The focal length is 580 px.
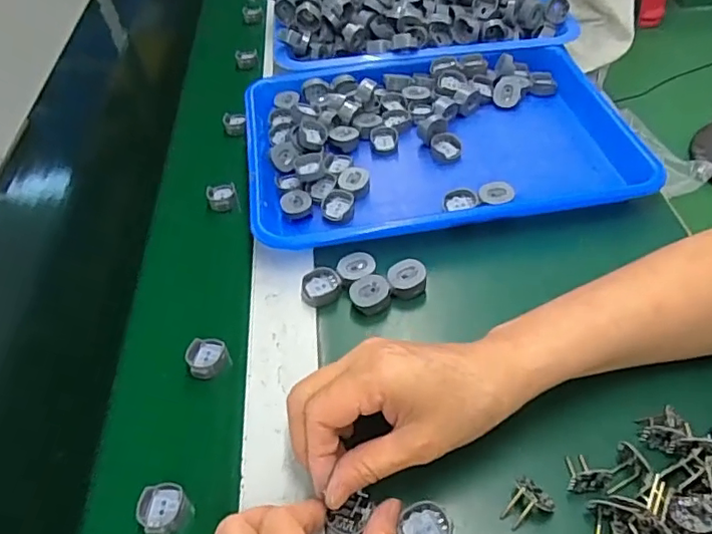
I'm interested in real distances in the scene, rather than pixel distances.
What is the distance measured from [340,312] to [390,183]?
135 mm

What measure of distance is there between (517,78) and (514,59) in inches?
1.23

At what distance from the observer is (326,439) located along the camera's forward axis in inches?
12.02

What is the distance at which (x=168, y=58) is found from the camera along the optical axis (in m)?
1.441

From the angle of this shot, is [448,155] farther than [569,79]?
No

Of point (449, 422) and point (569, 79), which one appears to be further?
point (569, 79)

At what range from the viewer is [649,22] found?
2.064 meters

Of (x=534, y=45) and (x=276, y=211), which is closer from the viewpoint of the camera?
(x=276, y=211)

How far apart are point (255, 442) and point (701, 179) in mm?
1534

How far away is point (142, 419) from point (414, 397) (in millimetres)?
238

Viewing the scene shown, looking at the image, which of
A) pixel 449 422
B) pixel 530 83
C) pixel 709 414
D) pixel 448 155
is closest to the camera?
pixel 449 422

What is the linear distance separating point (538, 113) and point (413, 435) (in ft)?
1.289

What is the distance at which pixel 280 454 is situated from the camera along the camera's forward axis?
35.3 centimetres

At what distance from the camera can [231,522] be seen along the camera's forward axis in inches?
11.51

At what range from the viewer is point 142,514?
335 millimetres

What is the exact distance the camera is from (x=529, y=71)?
1.982 ft

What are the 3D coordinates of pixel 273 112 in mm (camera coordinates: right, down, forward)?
(-81, -152, 572)

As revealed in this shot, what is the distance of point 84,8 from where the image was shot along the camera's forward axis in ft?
4.222

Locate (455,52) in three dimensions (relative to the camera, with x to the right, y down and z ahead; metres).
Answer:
(0.104, -0.223, 0.605)

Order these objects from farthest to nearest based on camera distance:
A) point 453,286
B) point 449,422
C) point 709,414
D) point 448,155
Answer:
1. point 448,155
2. point 453,286
3. point 709,414
4. point 449,422

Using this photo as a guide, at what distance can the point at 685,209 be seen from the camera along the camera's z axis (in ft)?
4.925

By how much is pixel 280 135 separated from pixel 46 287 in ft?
2.291

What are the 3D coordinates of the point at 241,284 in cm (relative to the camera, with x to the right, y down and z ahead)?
(-10.0, 1.5, 50.6)
